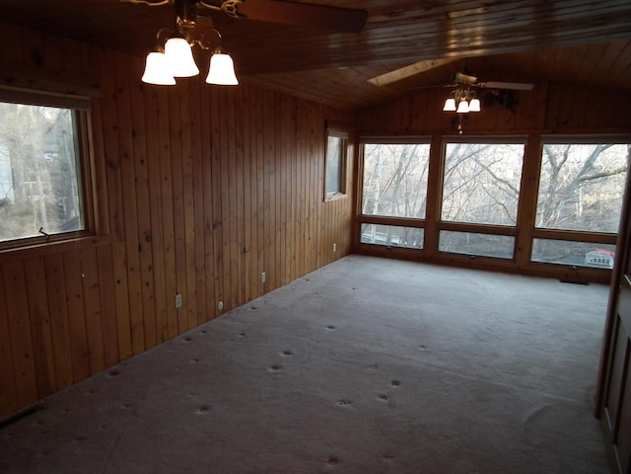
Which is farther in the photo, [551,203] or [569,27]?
[551,203]

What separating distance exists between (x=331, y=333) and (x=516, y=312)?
2.15 m

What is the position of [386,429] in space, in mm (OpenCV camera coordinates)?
(433, 1161, 2525)

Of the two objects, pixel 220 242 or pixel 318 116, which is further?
pixel 318 116

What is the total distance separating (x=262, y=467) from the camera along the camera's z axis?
7.17 feet

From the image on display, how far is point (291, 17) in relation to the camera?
1586 millimetres

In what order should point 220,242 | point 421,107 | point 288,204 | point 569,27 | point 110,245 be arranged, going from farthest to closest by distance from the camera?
point 421,107 > point 288,204 > point 220,242 > point 110,245 > point 569,27

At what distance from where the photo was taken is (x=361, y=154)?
7.12 metres

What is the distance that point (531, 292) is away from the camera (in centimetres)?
527

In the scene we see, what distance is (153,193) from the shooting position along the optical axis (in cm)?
341

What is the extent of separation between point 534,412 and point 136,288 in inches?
120

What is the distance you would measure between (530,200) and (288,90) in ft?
12.6

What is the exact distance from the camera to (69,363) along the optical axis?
290 cm

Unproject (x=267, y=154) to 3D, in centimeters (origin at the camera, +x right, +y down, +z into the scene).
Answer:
(-55, -94, 478)

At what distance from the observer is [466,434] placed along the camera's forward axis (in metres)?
2.49

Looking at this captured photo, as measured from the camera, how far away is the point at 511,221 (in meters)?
6.29

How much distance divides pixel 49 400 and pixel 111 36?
239 cm

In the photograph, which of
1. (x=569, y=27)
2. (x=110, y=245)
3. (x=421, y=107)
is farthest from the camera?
(x=421, y=107)

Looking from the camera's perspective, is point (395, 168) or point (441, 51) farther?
point (395, 168)

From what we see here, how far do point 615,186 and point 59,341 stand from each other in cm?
658

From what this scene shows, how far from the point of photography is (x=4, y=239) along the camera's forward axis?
2537mm

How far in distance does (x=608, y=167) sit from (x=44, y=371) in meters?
6.69

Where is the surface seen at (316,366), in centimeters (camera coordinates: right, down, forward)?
(1, 101, 326)
